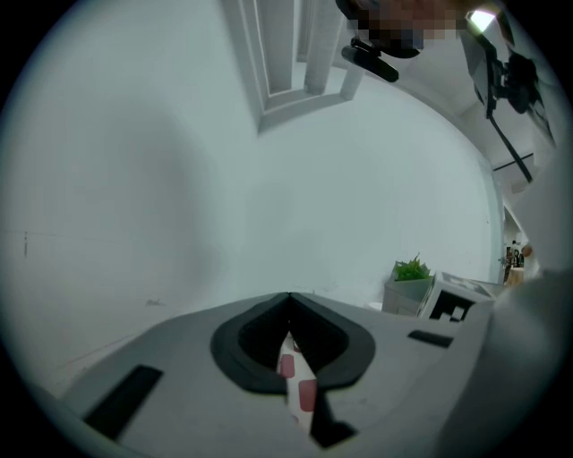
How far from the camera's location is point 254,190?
559 millimetres

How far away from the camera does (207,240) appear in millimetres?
321

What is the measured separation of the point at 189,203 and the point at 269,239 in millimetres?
340

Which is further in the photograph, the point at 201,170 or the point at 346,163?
the point at 346,163

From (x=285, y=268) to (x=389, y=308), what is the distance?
382mm

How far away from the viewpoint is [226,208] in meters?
0.414

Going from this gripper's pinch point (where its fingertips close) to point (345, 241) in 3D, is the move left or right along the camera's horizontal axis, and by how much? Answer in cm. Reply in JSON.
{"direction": "right", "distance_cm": 23.3}

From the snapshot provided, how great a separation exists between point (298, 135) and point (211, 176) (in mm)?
482

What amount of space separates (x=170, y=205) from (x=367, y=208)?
66.3 cm

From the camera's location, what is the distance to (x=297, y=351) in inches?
11.80

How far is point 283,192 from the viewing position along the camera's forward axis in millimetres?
555

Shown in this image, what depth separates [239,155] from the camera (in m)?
0.442

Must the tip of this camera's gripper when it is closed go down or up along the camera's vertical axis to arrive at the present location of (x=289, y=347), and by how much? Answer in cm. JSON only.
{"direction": "down", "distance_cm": 28.9}

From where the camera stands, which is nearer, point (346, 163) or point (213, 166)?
point (213, 166)

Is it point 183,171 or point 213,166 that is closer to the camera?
point 183,171

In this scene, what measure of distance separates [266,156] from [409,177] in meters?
0.752

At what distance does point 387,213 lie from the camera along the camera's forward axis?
1.772 feet

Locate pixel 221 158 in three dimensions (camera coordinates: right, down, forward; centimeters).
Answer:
(-18.7, -20.1, 33.8)

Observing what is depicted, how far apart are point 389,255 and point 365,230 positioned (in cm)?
17.0

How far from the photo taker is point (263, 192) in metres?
0.557

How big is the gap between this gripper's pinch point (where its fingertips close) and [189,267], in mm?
265

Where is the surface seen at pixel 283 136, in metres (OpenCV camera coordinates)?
(-0.019, -0.446, 0.574)

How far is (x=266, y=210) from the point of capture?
0.551 metres

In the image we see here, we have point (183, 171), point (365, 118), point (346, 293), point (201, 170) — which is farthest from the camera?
point (365, 118)

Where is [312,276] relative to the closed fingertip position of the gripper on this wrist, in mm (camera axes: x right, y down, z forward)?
(93, 141, 418)

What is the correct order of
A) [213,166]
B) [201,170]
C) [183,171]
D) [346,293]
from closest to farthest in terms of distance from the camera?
[183,171] → [201,170] → [213,166] → [346,293]

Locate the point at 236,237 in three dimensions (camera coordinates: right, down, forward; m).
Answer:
(-0.197, 0.033, 0.508)
